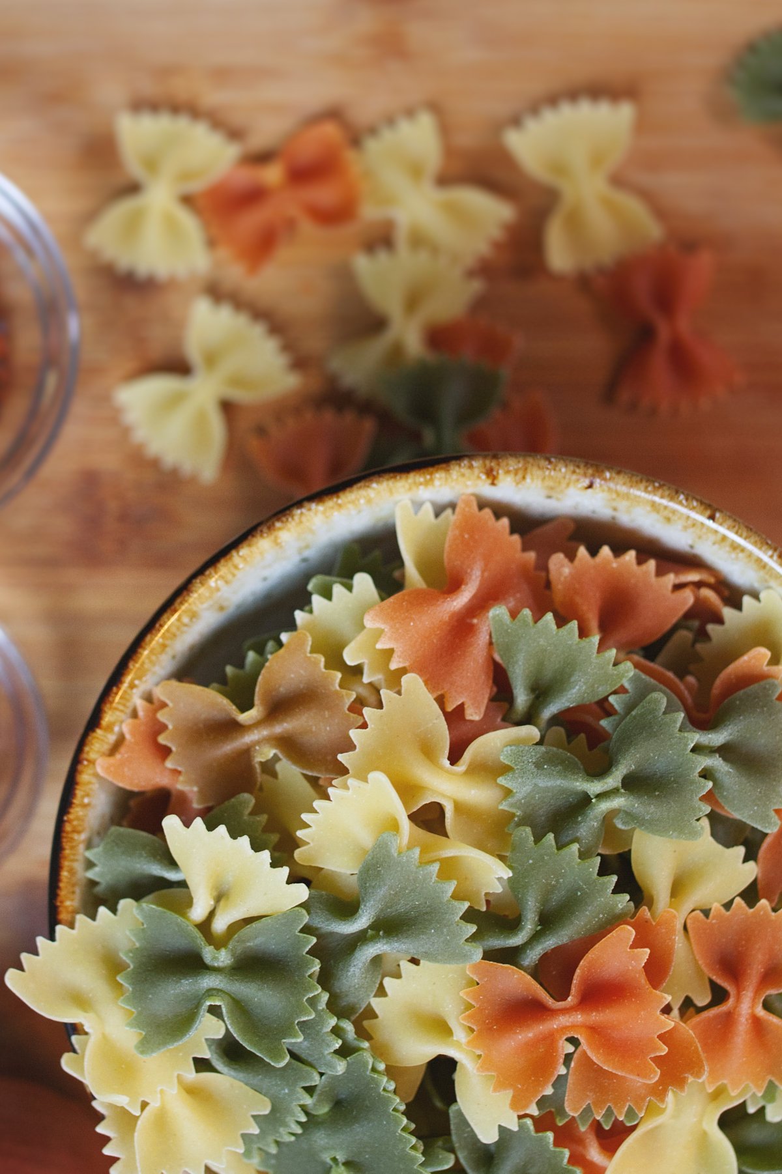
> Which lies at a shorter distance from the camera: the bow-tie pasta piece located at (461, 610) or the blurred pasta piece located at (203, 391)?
the bow-tie pasta piece
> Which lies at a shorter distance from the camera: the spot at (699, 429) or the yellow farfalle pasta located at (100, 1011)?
the yellow farfalle pasta located at (100, 1011)
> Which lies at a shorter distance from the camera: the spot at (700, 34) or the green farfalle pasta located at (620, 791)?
the green farfalle pasta located at (620, 791)
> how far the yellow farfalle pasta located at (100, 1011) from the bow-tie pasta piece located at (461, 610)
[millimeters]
roughly 97 mm
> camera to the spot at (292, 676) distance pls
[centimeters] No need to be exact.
roughly 30 cm
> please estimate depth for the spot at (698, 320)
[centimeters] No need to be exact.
roughly 39 cm
